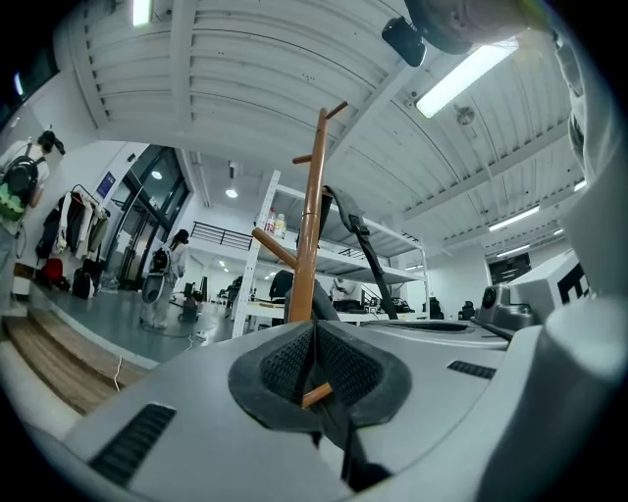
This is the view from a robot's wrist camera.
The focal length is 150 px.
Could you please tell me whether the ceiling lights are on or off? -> The ceiling lights are on.
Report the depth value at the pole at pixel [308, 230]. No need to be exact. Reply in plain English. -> About 23 cm.
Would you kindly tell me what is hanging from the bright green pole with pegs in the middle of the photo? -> The pole with pegs is actually orange-brown rather than green, and a dark strap is hanging from it.
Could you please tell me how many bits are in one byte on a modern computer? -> Eight bits.
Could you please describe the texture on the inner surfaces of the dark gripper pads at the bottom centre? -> The inner surfaces have a fine, grid-like texture.
